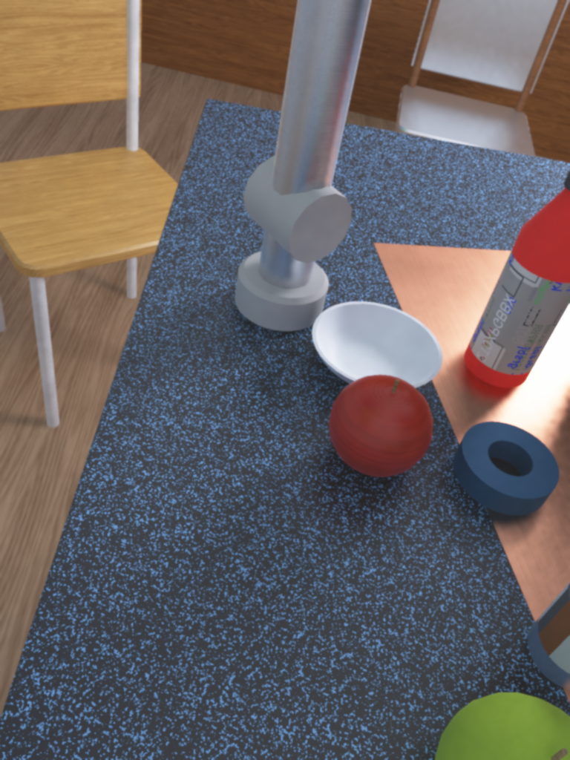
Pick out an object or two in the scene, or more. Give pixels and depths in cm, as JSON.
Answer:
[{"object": "bowl", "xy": [376, 343], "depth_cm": 55.8}]

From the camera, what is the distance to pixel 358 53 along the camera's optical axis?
428mm

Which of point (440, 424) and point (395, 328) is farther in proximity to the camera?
point (395, 328)

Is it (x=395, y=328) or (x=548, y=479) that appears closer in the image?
(x=548, y=479)

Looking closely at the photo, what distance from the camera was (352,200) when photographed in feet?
2.431

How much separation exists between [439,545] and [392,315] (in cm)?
20.9

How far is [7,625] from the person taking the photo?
48.75 inches

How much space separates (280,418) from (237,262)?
196 mm

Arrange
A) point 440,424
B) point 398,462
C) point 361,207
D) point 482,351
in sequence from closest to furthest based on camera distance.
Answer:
point 398,462 < point 440,424 < point 482,351 < point 361,207

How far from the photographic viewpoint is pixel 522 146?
6.883 ft

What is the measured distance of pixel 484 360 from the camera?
542 mm

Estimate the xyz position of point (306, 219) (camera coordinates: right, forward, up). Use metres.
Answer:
(0.015, 0.482, 0.116)

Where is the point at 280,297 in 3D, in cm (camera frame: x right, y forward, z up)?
(-0.4, 53.2, 6.6)

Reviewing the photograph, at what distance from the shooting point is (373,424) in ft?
1.371

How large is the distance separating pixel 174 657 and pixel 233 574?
5.8 cm

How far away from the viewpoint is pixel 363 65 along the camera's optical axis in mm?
3144

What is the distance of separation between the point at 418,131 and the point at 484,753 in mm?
2019

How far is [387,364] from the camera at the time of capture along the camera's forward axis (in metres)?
0.540
